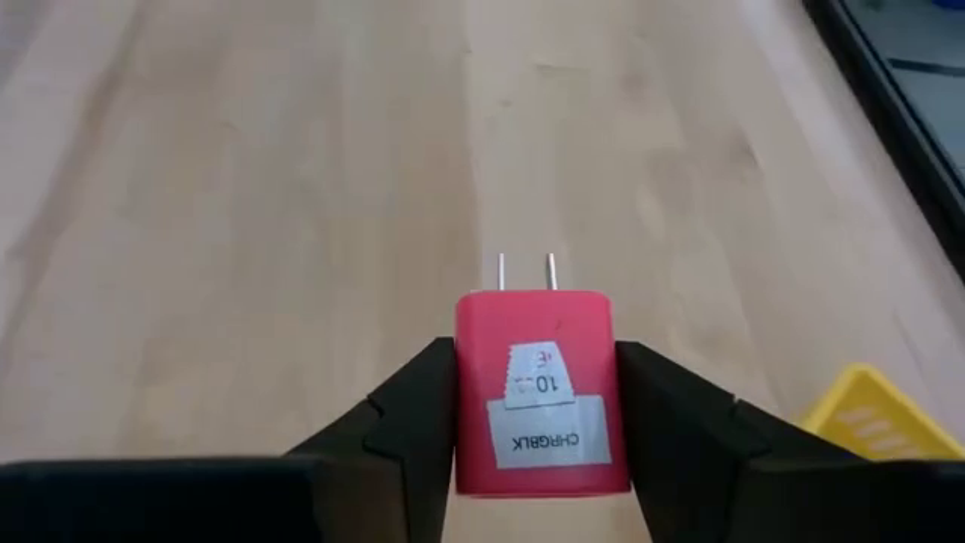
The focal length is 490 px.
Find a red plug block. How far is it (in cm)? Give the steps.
Position in the image: (540, 427)
Edges: (537, 292), (543, 495)
Size in the image = √((543 − 537)² + (495 − 292)²) = 203 px
Physical size ≈ 3.6 cm
Distance = focal length × physical size ÷ size in the image = 490 × 3.6 ÷ 203 = 8.7 cm
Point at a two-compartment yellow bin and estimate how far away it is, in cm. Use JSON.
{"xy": [866, 417], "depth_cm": 17.9}
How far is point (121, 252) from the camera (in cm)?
21.7
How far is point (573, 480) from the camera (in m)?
0.081
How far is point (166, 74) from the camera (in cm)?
27.1
